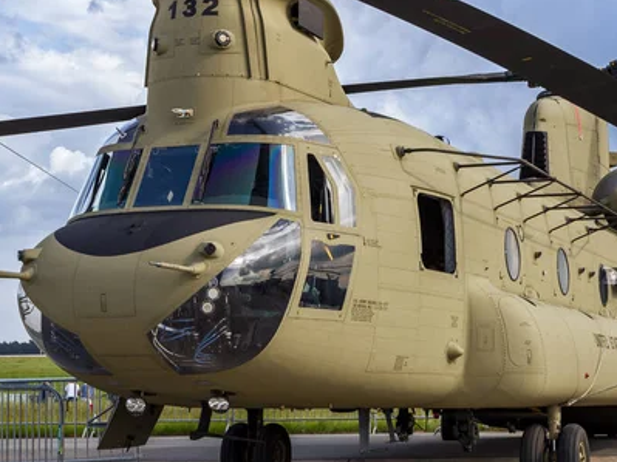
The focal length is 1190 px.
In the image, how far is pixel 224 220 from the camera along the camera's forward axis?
8837 mm

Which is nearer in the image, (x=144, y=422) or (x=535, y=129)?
(x=144, y=422)

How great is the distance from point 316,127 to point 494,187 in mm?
3015

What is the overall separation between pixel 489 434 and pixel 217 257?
1262cm

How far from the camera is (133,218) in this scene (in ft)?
30.1

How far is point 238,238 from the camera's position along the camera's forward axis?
8680 mm

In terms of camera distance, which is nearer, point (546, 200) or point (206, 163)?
point (206, 163)

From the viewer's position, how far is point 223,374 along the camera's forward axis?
344 inches

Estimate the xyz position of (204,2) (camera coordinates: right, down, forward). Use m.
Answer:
(-0.89, -1.96, 10.20)

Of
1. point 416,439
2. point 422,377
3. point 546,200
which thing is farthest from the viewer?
point 416,439

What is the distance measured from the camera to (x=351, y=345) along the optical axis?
9.27 meters

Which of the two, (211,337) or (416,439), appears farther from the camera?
(416,439)

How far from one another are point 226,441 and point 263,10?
4.86 m

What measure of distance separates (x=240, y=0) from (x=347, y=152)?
5.33 feet

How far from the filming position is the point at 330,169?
9.63 m

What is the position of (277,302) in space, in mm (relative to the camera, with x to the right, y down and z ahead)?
(-224, 517, 8704)

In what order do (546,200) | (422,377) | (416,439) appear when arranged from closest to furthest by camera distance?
1. (422,377)
2. (546,200)
3. (416,439)

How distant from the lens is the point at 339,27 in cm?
1151

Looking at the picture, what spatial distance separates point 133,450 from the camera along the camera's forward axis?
1621 centimetres

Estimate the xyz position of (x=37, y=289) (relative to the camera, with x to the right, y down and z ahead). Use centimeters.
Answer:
(-203, 44, 905)

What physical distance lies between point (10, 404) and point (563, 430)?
5621 mm

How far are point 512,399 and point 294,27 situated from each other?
3942 millimetres

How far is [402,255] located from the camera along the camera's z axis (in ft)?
32.6
